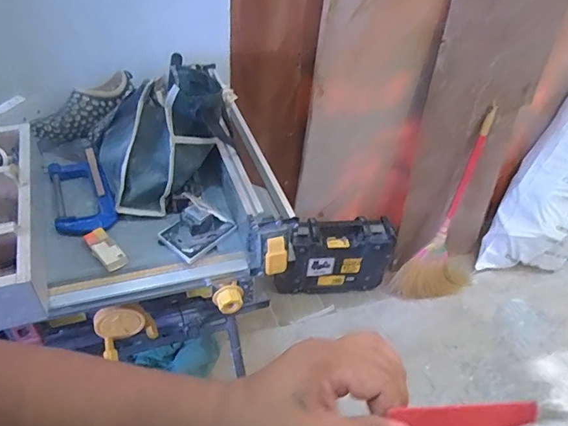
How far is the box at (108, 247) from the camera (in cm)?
77.4
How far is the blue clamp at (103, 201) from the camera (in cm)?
86.9
